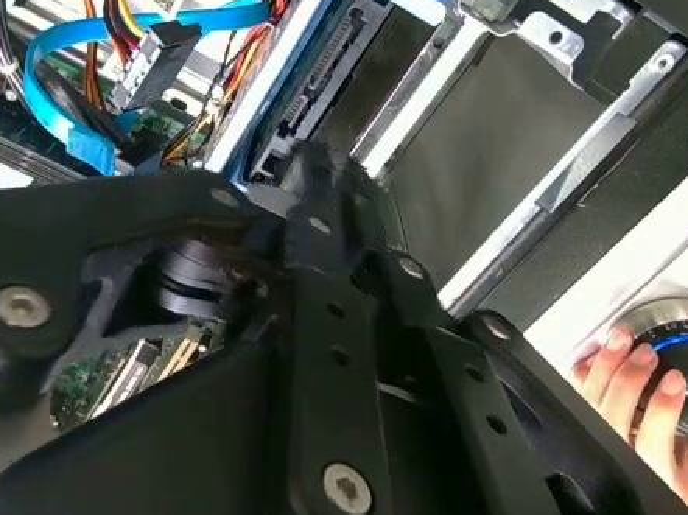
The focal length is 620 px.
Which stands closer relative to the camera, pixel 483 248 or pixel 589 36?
pixel 589 36

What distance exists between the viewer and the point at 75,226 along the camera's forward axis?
83mm

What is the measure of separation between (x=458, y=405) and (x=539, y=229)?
10.0cm

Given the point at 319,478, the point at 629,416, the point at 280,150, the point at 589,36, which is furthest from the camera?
the point at 629,416

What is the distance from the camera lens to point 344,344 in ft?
0.28

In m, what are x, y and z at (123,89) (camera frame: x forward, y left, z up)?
(0.139, 0.052, 0.039)

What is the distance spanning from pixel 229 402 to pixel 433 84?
0.387 ft

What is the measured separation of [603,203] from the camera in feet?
0.55

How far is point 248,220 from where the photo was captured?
0.11m

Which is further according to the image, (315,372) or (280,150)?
(280,150)

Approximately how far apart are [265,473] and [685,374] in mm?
390

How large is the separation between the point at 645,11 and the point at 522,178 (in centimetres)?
8.3

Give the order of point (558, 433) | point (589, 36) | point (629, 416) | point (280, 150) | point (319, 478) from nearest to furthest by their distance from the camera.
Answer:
1. point (319, 478)
2. point (558, 433)
3. point (589, 36)
4. point (280, 150)
5. point (629, 416)

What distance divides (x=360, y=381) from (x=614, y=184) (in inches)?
4.43

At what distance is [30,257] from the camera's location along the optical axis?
0.07m

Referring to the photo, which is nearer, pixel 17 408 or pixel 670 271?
pixel 17 408

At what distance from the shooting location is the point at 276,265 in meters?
0.10

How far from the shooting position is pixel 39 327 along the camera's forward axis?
6.6cm

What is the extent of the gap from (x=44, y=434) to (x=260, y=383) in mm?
27

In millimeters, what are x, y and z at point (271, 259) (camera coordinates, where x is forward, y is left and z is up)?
(109, 13, 0)

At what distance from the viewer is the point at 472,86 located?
0.29 m

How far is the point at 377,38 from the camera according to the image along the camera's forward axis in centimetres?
16.1

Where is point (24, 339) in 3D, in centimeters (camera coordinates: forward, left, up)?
(6.4, 3.4, -0.9)
